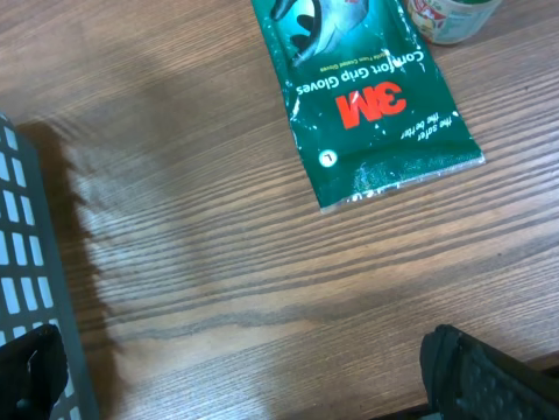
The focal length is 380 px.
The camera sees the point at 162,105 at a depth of 36.1 centimetres.
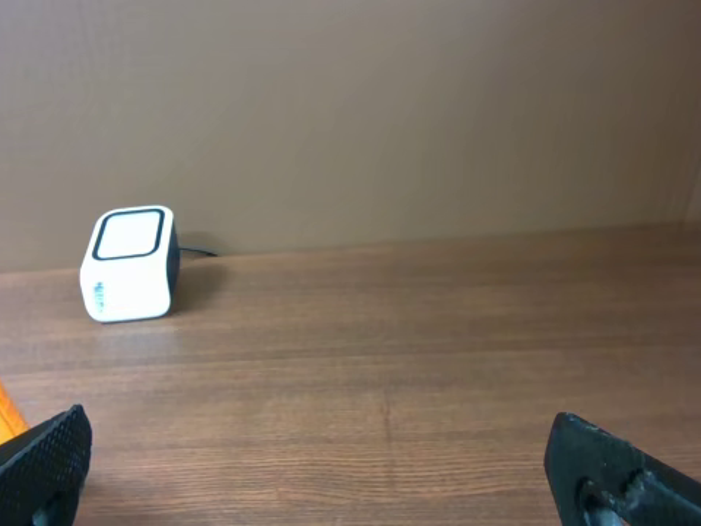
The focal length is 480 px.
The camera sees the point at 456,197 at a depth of 62.4 centimetres.
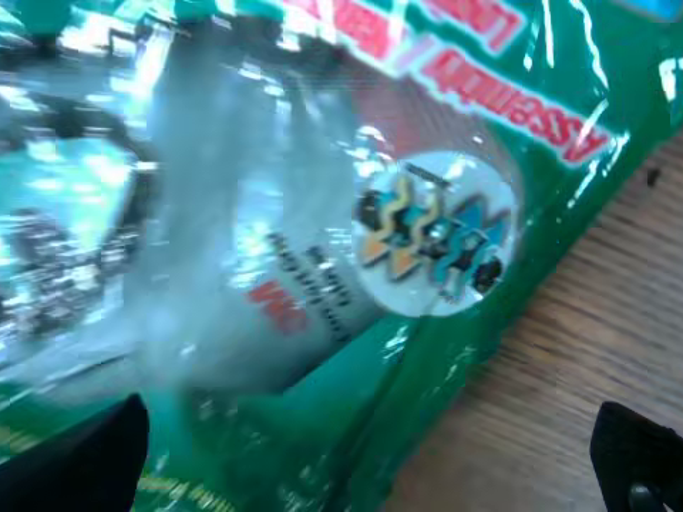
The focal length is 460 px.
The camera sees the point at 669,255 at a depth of 9.4 centimetres.
